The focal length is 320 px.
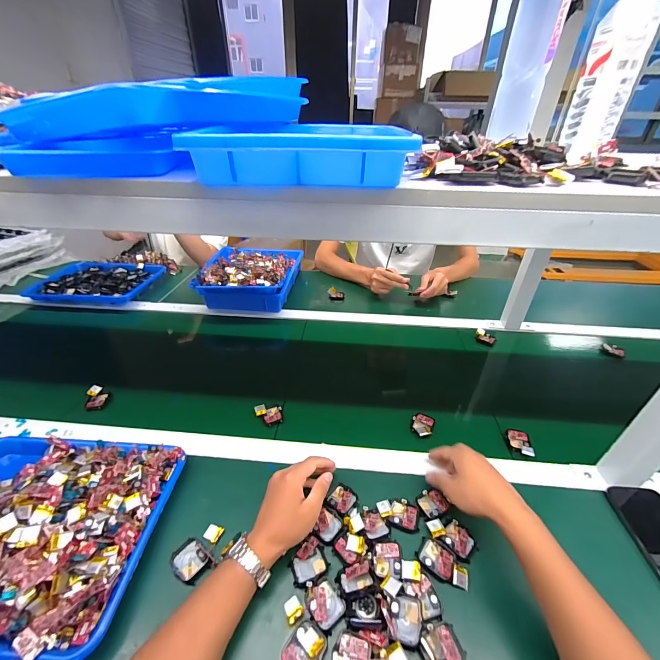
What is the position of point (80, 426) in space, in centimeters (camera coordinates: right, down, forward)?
(-45.6, 17.7, 57.8)

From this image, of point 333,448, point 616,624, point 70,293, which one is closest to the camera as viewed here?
point 616,624

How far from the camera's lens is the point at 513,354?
85.4cm

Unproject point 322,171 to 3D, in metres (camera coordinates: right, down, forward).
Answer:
(-0.007, -0.147, 0.294)

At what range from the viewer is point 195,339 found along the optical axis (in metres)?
1.246

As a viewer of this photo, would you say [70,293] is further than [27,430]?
Yes

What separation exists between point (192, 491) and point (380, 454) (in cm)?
30.1

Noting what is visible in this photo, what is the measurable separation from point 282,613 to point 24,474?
0.409 metres

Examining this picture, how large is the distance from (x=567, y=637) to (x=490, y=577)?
3.99 inches

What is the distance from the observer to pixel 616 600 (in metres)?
0.427

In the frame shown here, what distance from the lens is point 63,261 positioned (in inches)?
43.71

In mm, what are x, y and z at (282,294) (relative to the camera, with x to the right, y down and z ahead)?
(-130, -97, 873)

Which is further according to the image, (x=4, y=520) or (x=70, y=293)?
(x=70, y=293)

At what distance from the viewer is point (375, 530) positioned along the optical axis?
42.2 cm

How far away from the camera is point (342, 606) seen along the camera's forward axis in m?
0.366

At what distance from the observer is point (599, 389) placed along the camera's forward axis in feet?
2.820

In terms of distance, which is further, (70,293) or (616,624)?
(70,293)

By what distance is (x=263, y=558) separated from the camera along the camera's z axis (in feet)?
1.182

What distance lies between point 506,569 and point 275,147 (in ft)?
1.769

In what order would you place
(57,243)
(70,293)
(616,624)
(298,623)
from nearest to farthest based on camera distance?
(616,624), (298,623), (70,293), (57,243)

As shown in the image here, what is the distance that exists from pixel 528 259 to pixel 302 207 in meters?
0.627

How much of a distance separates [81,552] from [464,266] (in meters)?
1.115

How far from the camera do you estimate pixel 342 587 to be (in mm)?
374
